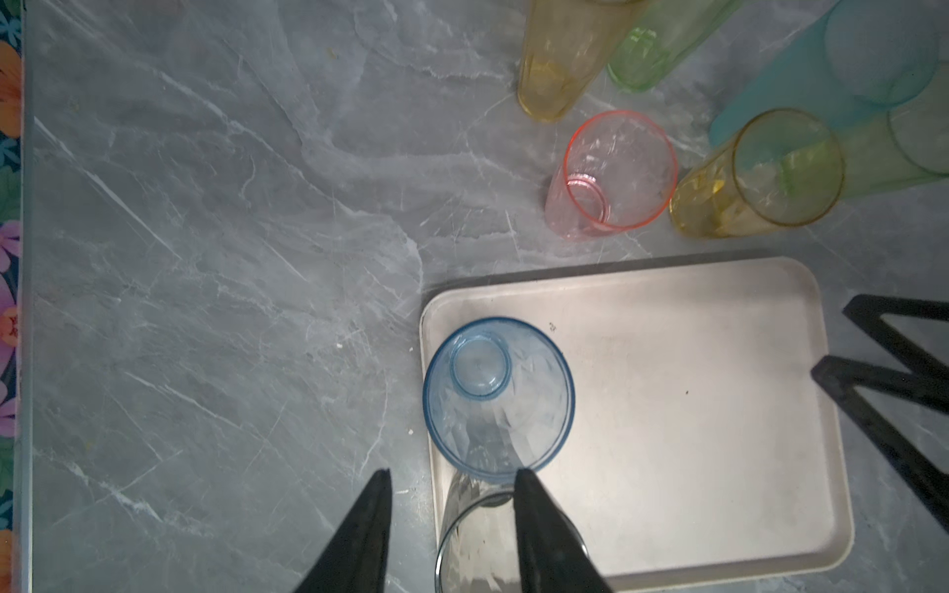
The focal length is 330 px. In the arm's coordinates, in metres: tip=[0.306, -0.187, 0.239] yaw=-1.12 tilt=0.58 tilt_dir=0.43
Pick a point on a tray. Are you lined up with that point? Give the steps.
Tray: pixel (697, 476)
Where the gripper would land: (450, 419)
Offset right in the picture ≈ 0.235 m
Offset up in the picture ≈ -0.083 m
Picture right, in the arm's axes = (cos(yaw), sin(yaw)) = (cos(-1.12), sin(-1.12)) = (0.436, -0.900)
Picture up, in the arm's axes = (-sin(yaw), cos(yaw)) = (0.900, 0.436)
Move = offset right · picture right + offset up · picture up = 0.235 · (0.436, -0.900) + (-0.083) · (0.900, 0.436) = (0.028, -0.248) m
Target = tip + move = (0.306, -0.187) + (0.028, -0.248) = (0.334, -0.435) m
Length of the move = √(0.028² + (-0.248)²) = 0.250 m
Lined up (within 0.02 m)? 0.250 ≥ 0.02, so no
